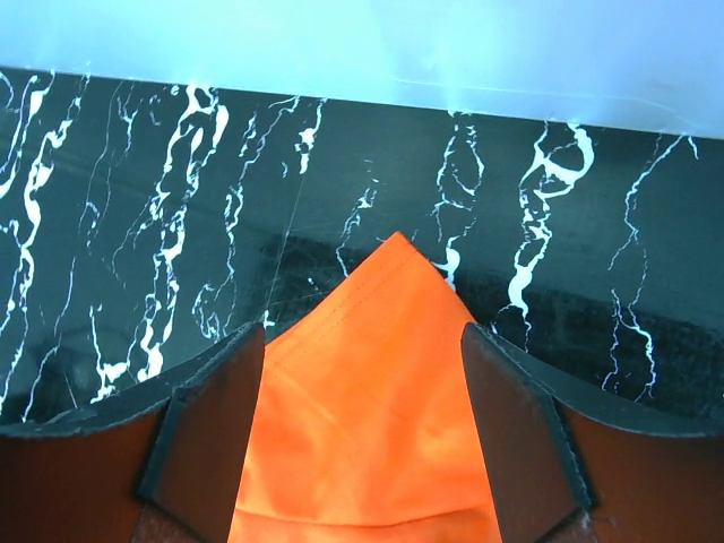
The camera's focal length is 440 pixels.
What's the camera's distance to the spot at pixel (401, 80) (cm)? About 21.2 cm.
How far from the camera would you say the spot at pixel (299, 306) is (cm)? About 24.0 cm.
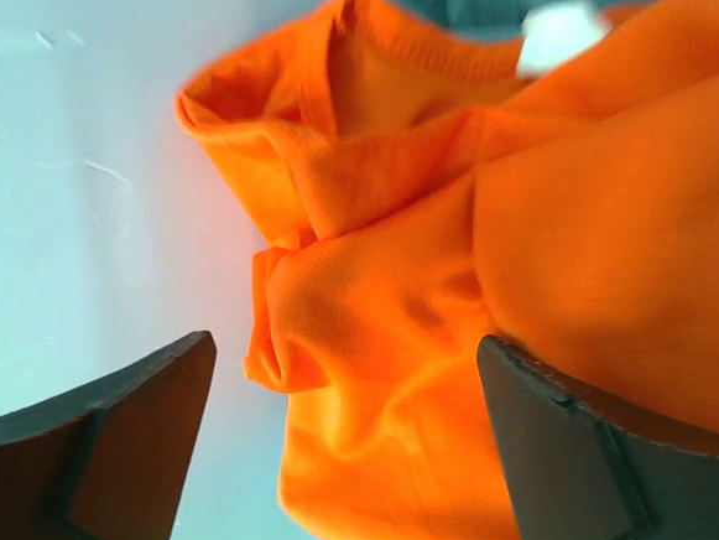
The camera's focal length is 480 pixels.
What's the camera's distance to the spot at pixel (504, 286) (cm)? About 12.9 cm.
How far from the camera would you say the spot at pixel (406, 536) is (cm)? About 14.6 cm.
